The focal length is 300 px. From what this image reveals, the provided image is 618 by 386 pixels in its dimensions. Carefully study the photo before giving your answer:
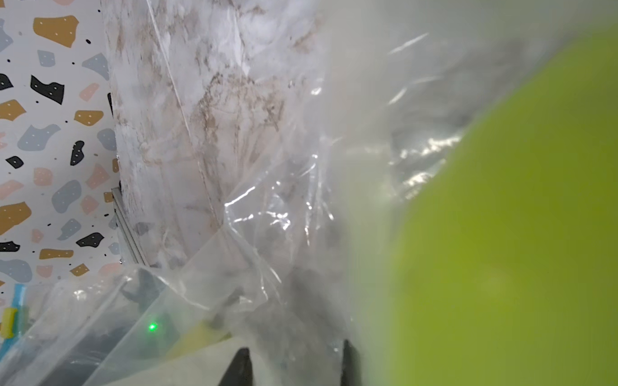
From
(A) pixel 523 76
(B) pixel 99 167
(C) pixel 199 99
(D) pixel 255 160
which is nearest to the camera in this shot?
(A) pixel 523 76

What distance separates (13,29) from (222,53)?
447 millimetres

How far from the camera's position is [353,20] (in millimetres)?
97

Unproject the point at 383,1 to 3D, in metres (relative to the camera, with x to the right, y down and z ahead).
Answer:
(0.021, -0.051, 0.088)

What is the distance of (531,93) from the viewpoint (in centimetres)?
6.6

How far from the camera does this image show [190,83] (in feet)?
0.663

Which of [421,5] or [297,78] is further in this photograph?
[297,78]

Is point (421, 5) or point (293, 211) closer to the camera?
point (421, 5)

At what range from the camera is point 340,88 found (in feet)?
0.346

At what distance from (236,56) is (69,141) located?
494 mm

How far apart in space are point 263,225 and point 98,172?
52.3cm

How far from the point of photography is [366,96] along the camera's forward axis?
9.8 centimetres

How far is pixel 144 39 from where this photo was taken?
0.867 feet

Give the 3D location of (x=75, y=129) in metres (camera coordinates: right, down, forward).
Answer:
(-0.387, -0.098, 0.486)

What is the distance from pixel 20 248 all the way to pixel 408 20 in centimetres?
68.9

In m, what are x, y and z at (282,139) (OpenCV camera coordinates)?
(-0.012, -0.022, 0.135)

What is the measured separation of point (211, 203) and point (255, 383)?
0.354 feet

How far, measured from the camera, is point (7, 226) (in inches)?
18.96

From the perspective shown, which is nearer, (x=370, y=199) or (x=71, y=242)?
(x=370, y=199)

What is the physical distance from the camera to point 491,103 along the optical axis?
0.237ft

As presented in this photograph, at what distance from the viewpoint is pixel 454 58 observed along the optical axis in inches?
3.02

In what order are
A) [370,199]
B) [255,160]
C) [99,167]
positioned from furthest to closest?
[99,167] → [255,160] → [370,199]

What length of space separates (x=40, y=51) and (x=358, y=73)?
0.541 m
